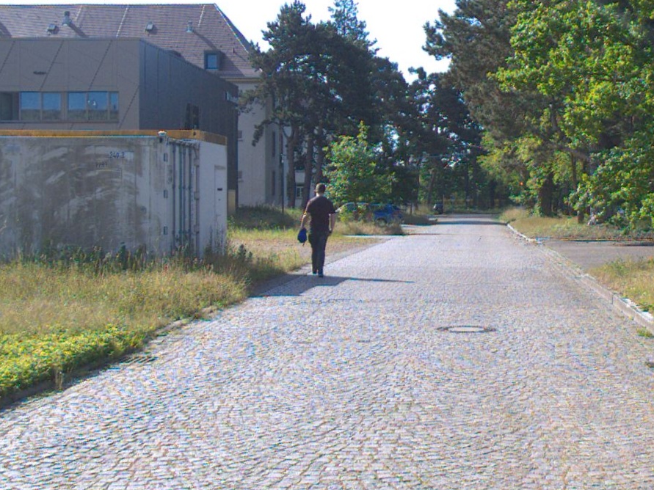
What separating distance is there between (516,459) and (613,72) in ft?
62.7

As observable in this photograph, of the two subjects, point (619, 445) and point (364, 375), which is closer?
point (619, 445)

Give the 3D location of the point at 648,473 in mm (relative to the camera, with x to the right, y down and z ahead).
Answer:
(1873, 1277, 6822)

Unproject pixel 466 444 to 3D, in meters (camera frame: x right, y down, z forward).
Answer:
(0.90, 1.23, 7.65)

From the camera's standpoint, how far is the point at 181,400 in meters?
9.60

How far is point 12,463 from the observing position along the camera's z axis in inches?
295

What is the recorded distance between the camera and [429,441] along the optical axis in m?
7.71

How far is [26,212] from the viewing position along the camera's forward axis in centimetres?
2237

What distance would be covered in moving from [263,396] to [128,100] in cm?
5956

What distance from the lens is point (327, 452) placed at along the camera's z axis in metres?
7.55

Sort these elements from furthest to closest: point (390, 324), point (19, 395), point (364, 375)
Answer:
1. point (390, 324)
2. point (364, 375)
3. point (19, 395)

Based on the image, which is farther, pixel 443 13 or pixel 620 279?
pixel 443 13

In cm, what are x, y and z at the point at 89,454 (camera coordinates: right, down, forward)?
(-147, 125, 768)

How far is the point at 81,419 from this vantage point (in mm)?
8851

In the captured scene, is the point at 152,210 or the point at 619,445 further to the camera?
the point at 152,210

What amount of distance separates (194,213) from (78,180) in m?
2.66

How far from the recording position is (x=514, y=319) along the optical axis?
1577 centimetres

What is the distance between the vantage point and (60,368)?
1104cm

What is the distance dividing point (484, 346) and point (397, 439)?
5185 mm

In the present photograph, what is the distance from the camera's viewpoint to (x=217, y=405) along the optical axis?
936cm

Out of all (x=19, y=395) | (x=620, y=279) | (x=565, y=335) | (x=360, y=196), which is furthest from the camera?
(x=360, y=196)

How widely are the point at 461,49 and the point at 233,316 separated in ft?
106

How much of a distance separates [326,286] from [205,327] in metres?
6.38
